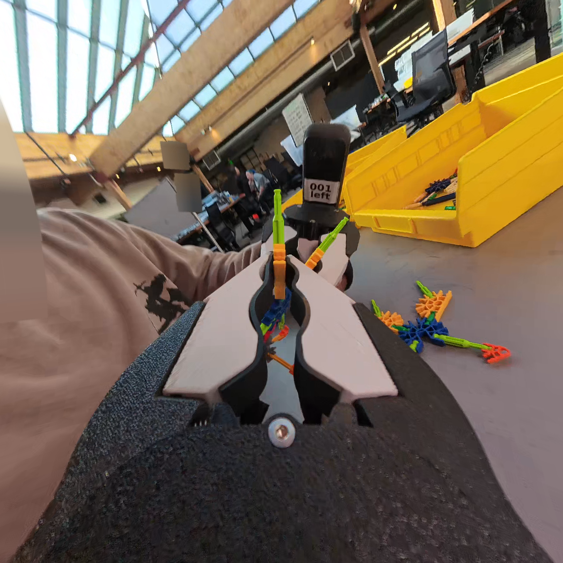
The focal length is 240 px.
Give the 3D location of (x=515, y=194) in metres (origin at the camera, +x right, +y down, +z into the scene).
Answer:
(0.241, -0.089, 0.243)

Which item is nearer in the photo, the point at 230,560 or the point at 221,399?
the point at 230,560

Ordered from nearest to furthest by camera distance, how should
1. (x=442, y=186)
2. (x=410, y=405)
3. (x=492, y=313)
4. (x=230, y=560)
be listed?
1. (x=230, y=560)
2. (x=410, y=405)
3. (x=492, y=313)
4. (x=442, y=186)

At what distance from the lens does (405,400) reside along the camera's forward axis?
2.46 inches

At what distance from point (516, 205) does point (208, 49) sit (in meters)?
5.80

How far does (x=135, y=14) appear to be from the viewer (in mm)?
4497

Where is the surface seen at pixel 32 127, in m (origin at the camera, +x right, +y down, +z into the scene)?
(-4.580, -2.840, 4.353)

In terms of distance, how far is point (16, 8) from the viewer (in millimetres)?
3337

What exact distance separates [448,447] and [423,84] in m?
4.14

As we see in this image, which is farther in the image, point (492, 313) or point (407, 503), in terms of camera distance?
point (492, 313)

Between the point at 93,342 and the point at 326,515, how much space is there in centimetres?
31.7

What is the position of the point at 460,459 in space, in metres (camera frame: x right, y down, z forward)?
(0.039, 0.039, 0.051)

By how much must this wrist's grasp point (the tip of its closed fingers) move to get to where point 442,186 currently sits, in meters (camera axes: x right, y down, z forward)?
(0.271, -0.146, 0.244)

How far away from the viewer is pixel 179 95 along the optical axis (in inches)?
175.95

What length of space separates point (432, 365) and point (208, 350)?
18.2 cm

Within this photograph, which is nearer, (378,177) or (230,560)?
(230,560)

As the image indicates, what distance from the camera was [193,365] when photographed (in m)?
0.07

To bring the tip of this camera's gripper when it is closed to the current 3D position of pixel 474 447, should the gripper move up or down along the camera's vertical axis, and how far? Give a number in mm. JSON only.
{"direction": "down", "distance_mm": 52}

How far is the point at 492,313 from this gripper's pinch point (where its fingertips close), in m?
0.18

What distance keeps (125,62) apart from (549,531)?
292.40 inches

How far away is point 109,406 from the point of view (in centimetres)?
6.0

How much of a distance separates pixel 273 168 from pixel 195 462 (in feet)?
15.55

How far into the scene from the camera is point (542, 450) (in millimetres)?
119

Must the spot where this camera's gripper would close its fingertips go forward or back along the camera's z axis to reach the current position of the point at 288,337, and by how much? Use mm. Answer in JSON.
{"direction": "forward", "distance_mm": 170}

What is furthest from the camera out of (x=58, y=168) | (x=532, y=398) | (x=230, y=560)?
(x=58, y=168)

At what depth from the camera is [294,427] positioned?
2.09 inches

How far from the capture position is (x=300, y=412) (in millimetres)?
215
